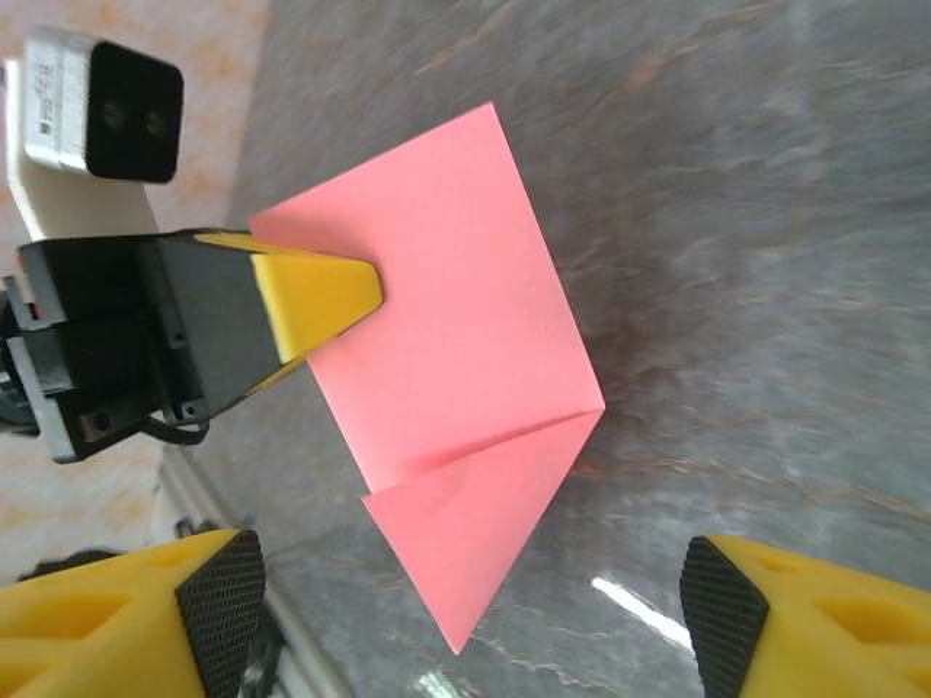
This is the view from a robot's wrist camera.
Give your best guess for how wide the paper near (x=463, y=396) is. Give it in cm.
around 9.0 cm
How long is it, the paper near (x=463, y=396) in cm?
around 13.8 cm
